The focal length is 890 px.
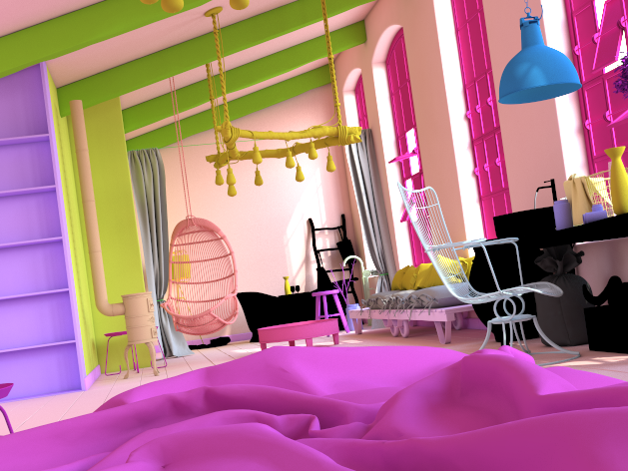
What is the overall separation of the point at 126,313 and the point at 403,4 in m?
4.77

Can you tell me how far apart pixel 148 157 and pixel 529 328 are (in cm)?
640

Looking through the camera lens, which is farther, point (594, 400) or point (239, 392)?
point (239, 392)

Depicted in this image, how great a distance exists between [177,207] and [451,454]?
41.8 feet

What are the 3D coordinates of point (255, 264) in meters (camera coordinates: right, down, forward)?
(-0.91, 0.46, 13.68)

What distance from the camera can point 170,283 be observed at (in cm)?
1002

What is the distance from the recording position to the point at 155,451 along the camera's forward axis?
1275mm

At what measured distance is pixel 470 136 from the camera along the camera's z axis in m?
9.33

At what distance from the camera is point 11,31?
282 inches

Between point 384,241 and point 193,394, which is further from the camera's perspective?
point 384,241

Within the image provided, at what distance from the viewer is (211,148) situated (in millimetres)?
13717

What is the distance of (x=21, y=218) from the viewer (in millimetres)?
8083

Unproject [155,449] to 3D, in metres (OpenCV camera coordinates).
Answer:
(-0.23, 0.31, 1.28)

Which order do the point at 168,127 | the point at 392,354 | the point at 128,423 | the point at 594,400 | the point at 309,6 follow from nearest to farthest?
the point at 594,400 → the point at 128,423 → the point at 392,354 → the point at 309,6 → the point at 168,127

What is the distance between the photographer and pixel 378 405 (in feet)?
4.99

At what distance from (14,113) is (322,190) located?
21.4 feet

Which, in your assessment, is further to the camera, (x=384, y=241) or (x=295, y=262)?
(x=295, y=262)

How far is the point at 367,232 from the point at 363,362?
10.1 meters

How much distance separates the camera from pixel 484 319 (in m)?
7.23

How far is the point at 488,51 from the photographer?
28.5 ft

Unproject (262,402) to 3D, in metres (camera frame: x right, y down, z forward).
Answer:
(-0.09, 0.31, 1.60)

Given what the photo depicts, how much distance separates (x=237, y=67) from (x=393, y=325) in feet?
14.1

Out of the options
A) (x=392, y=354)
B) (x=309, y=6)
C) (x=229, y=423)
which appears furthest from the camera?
(x=309, y=6)
